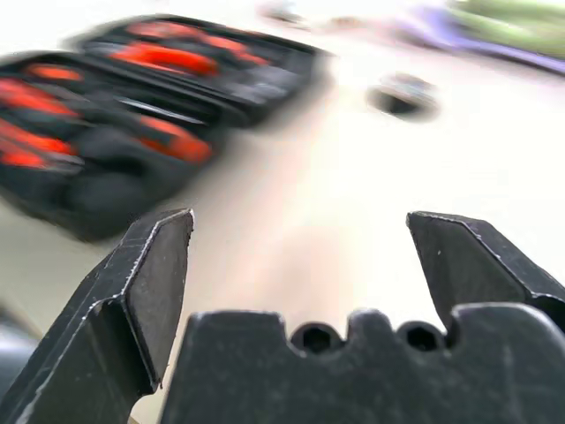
Would you say pixel <490, 20> lies more than 900 mm from where the camera is? True or false? Answer: false
Kindly provide the distance between pixel <404, 94> and pixel <103, 108>. Answer: 257 mm
What's the depth of pixel <272, 56> in this frame? Answer: 343 mm
Please compare pixel <103, 108> and pixel <118, 167> and say which is nearer to the camera. Answer: pixel <118, 167>
How far off is pixel <511, 254> from whoever took this picture? Answer: 67 mm
